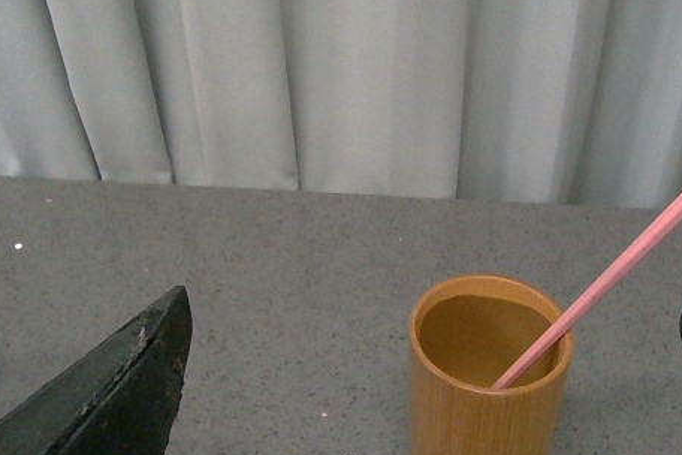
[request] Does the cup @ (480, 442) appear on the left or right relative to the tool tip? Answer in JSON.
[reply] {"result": "right"}
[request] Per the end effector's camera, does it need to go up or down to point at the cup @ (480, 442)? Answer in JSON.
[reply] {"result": "down"}
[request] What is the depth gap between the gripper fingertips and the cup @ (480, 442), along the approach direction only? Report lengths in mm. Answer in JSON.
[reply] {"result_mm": 111}
